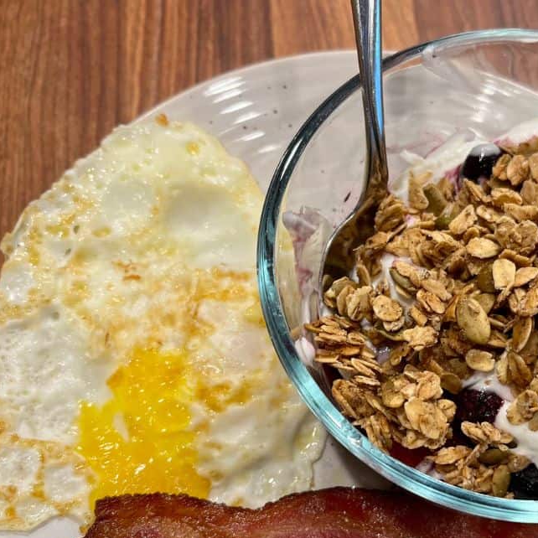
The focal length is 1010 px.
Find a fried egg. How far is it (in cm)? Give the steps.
Location: (123, 347)
Edges: (29, 528), (219, 145)
Size in pixels = √((219 − 29)² + (528 − 145)²) = 428 px
Physical size ≈ 13.7 cm
Distance from the camera = focal length × physical size / size in pixels = 1010 × 13.7 / 428 = 32.3 cm
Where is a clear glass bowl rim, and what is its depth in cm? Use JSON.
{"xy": [462, 494], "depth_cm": 25.7}
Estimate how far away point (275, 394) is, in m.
0.320
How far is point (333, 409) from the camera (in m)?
0.266
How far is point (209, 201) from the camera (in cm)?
34.2
